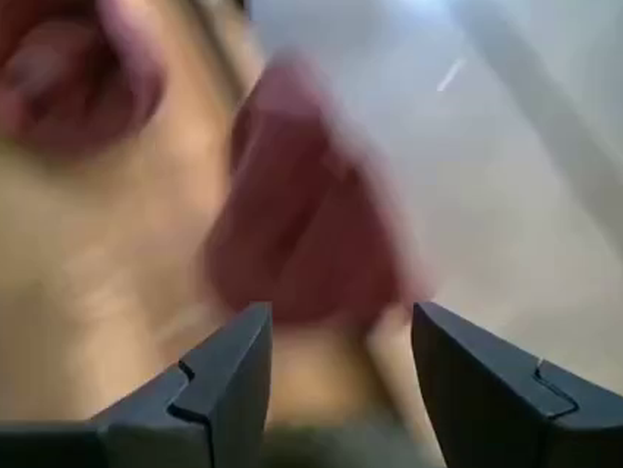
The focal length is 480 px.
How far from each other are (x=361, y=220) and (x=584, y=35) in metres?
1.99

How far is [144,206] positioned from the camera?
0.42 meters

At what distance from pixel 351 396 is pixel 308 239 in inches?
6.73

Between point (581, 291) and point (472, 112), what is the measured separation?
2.161 ft

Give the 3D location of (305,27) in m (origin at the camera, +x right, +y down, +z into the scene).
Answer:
(-0.020, -0.704, 1.623)

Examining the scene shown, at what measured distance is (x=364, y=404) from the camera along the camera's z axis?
38.8 cm

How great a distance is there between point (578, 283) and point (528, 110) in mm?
612

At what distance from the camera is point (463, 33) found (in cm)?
173.0

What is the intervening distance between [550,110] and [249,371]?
1830 millimetres

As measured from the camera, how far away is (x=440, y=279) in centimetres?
135.2

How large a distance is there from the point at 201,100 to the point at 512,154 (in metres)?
1.32

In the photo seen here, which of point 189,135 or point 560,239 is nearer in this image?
point 189,135

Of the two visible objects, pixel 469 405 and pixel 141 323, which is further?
pixel 141 323

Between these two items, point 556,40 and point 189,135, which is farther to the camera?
point 556,40

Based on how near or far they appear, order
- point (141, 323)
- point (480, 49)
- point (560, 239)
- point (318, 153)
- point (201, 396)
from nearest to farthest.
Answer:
point (201, 396) → point (318, 153) → point (141, 323) → point (560, 239) → point (480, 49)

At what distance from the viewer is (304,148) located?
270mm

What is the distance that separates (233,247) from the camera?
34.9cm

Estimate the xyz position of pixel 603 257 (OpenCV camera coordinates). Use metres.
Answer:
(0.895, 0.072, 1.460)

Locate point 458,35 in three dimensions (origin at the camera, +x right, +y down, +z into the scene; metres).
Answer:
(0.528, -0.714, 1.722)

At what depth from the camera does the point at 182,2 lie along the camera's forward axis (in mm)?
516

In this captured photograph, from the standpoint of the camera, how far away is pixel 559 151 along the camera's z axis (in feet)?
5.20

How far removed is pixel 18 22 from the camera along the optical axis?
1.495 ft

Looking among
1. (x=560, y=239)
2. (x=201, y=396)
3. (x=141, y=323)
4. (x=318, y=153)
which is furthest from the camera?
(x=560, y=239)
